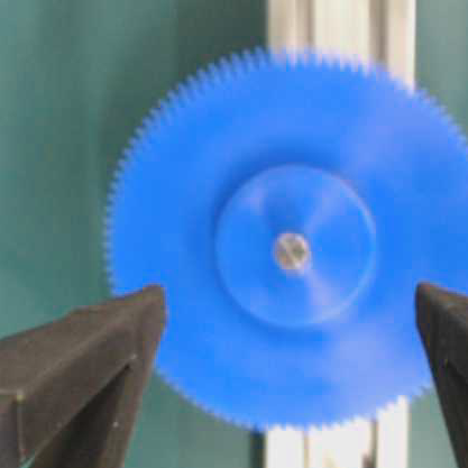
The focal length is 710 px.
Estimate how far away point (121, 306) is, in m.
0.143
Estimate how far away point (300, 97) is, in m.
0.269
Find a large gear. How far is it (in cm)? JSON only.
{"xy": [293, 190], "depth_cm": 26.7}
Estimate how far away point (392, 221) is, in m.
0.272
